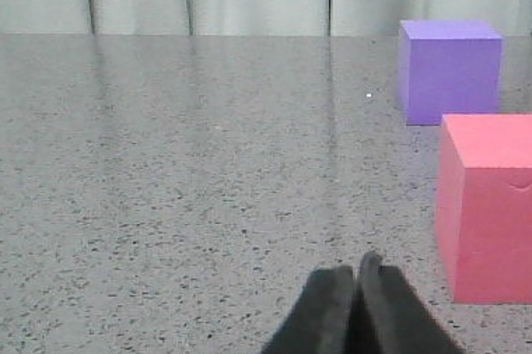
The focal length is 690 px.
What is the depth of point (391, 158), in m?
0.412
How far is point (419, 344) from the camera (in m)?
0.085
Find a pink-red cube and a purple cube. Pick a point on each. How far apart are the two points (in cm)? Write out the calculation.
Pink-red cube: at (528, 183), depth: about 25.7 cm
Purple cube: at (451, 59), depth: about 44.8 cm
Offset in the image plane: about 7.3 cm
Depth offset = 44.8 - 25.7 = 19.1 cm
Distance = sqrt(offset in the image plane^2 + depth offset^2) = sqrt(7.3^2 + 19.1^2) = 20.4 cm
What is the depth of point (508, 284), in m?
0.275
